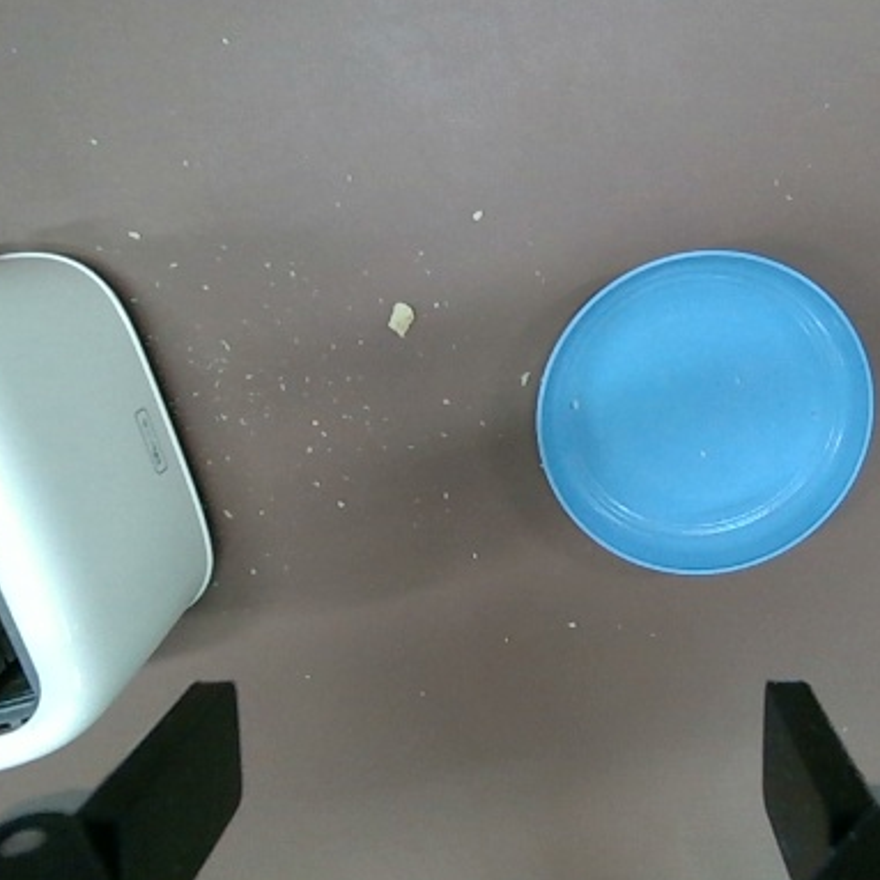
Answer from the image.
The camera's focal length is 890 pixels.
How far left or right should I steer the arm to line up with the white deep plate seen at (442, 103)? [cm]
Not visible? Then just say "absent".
absent
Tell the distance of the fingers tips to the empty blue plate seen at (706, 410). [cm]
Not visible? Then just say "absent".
The gap is 38.9 centimeters.
